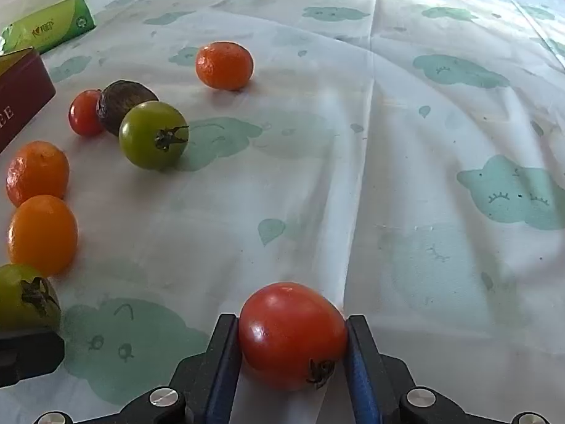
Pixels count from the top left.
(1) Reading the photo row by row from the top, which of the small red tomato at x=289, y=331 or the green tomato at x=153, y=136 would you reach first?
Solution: the green tomato
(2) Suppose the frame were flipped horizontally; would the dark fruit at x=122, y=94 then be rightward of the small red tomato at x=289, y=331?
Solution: yes
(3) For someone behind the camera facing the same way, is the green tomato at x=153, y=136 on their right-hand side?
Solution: no
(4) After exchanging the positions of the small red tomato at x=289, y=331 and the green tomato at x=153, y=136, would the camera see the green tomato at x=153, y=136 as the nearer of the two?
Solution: yes
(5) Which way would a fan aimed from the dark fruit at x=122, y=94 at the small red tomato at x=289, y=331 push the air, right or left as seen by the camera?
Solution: right
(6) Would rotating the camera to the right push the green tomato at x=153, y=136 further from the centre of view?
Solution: yes
